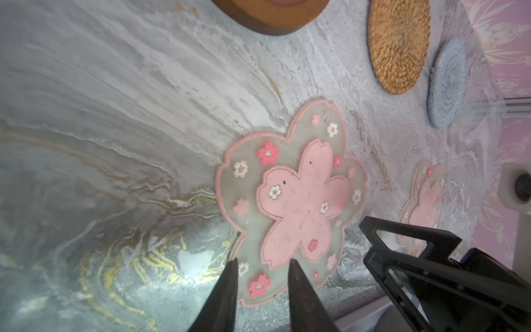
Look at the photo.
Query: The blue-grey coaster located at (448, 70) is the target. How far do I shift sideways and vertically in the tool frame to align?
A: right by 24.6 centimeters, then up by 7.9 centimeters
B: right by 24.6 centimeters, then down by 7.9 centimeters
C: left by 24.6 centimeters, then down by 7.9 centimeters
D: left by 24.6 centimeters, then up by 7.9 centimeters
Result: A
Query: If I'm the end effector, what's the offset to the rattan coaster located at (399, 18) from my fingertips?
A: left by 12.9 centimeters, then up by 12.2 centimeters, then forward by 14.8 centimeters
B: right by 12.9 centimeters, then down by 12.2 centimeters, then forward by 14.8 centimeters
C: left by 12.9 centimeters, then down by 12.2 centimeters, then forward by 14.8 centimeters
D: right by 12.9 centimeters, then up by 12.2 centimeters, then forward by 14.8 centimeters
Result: D
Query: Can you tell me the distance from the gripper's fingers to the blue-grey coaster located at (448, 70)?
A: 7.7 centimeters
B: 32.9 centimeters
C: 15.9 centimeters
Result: B
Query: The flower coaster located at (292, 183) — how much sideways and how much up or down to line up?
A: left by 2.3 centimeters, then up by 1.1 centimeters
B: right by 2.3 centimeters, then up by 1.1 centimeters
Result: B
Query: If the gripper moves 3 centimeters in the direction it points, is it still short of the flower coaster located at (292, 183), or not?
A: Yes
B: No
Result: A
